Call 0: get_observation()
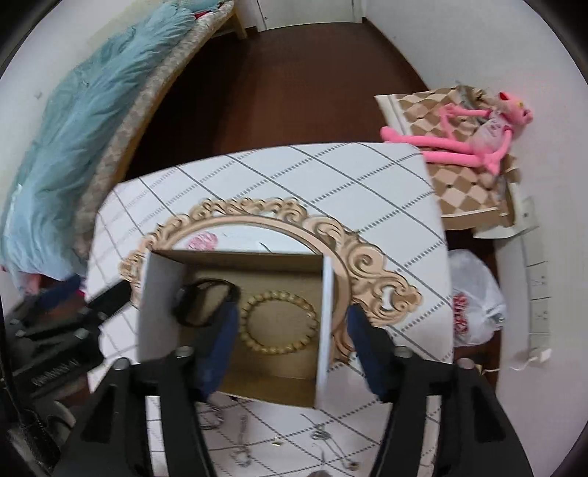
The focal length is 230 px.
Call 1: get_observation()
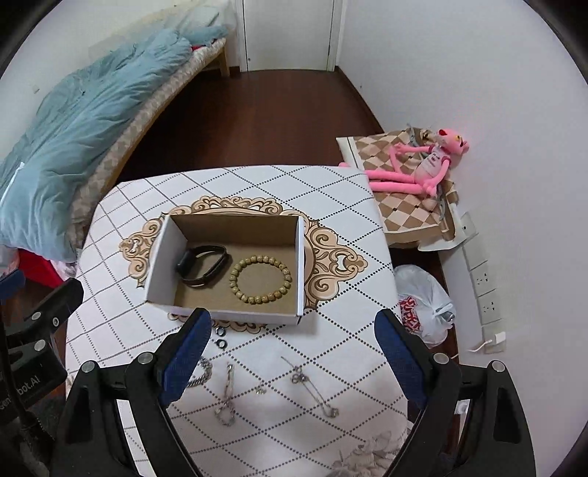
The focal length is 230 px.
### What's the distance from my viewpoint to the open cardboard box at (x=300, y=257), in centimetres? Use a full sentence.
The open cardboard box at (x=300, y=257) has a depth from the camera of 24.5 cm.

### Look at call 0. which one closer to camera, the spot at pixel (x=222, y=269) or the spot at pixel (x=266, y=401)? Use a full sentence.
For the spot at pixel (x=222, y=269) versus the spot at pixel (x=266, y=401), closer to the camera is the spot at pixel (x=266, y=401).

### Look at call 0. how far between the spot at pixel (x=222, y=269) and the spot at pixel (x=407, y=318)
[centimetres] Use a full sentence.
A string stretched from the spot at pixel (x=222, y=269) to the spot at pixel (x=407, y=318) would measure 20.7 cm.

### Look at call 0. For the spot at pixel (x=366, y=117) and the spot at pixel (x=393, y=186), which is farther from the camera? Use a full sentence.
Checking the spot at pixel (x=366, y=117) against the spot at pixel (x=393, y=186), the farther from the camera turns out to be the spot at pixel (x=366, y=117).

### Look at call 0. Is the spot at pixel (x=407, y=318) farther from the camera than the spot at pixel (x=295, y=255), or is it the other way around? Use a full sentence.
From the camera's viewpoint, the farther of the spot at pixel (x=407, y=318) and the spot at pixel (x=295, y=255) is the spot at pixel (x=407, y=318).

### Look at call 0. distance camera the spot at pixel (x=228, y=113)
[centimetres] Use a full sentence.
The spot at pixel (x=228, y=113) appears at a camera distance of 97.5 cm.

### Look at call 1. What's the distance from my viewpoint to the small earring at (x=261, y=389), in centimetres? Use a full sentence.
In camera coordinates, the small earring at (x=261, y=389) has a depth of 24.1 cm.

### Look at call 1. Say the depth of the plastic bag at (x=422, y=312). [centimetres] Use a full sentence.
The range from the camera to the plastic bag at (x=422, y=312) is 54.0 cm.

